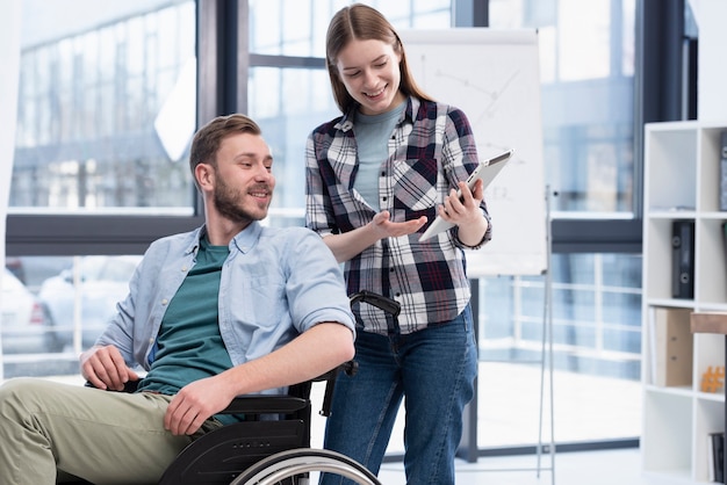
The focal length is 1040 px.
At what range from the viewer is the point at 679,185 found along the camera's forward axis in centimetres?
415

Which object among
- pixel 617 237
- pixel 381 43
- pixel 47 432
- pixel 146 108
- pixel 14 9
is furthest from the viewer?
pixel 617 237

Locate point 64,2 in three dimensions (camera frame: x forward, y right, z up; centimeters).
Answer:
(366, -106, 85)

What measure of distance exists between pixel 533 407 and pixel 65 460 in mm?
3031

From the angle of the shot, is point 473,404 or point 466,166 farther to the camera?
point 473,404

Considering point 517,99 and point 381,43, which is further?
point 517,99

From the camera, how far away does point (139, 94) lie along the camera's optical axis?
3783 mm

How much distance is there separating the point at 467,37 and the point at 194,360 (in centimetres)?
204

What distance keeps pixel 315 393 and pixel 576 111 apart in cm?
169

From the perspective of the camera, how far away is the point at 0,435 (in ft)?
5.51

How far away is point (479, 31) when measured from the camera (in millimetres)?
3668

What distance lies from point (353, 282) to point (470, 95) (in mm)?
1591

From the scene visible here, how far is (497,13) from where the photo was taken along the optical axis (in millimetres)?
4285

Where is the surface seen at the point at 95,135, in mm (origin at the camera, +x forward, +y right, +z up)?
(3730, -963, 387)

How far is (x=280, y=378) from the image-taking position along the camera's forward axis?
1838 millimetres

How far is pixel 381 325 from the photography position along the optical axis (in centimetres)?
214

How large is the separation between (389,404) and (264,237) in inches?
17.5

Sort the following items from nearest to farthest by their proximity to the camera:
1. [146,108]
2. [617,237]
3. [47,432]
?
[47,432]
[146,108]
[617,237]

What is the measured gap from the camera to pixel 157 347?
2084 mm

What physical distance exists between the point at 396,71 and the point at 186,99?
1854 mm

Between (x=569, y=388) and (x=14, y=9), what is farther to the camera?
(x=569, y=388)

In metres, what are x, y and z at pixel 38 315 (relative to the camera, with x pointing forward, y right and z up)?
(3.69, -1.16, -0.26)

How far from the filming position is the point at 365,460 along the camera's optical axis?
2168 millimetres
